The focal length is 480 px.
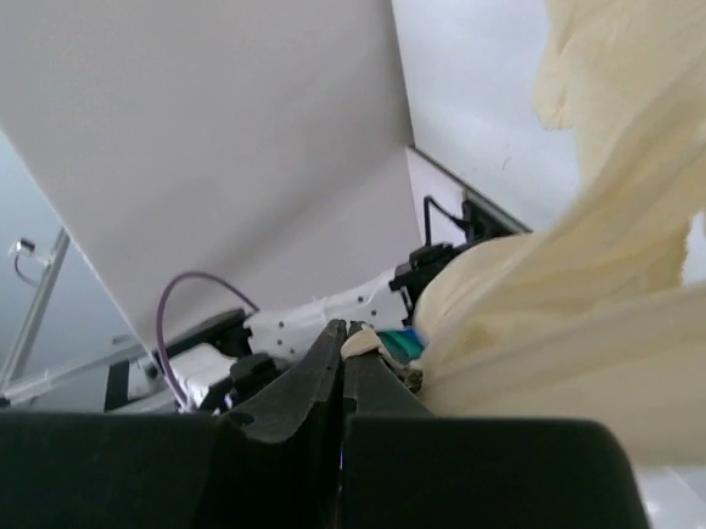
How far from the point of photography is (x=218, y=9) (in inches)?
24.44

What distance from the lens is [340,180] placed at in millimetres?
802

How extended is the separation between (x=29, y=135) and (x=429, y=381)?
68.4cm

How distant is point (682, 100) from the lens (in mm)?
215

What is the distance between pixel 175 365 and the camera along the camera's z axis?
0.529 meters

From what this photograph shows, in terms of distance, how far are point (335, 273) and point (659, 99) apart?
0.705 m

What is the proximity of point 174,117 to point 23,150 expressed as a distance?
19.4 cm

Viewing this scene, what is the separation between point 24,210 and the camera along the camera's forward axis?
4.740 feet

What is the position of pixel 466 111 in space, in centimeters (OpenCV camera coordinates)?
(13.7, -18.5, 57.1)

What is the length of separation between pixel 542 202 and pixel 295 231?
45.1 cm

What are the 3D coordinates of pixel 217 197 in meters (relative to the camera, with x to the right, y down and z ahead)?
(-0.211, -0.104, 0.751)

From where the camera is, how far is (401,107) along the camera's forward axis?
0.768m

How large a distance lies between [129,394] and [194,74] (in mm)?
622

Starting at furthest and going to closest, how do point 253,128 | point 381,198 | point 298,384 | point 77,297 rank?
point 77,297 → point 381,198 → point 253,128 → point 298,384

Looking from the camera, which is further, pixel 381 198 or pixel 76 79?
pixel 381 198

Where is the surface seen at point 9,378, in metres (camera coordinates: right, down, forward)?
(-0.700, 0.233, 0.982)

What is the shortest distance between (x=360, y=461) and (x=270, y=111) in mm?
728

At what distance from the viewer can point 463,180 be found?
2.142 ft

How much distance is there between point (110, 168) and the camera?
679mm

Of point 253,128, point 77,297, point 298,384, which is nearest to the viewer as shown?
point 298,384

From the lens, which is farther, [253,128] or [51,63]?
[253,128]

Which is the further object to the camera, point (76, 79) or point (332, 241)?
point (332, 241)

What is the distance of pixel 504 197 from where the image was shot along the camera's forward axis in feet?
1.840
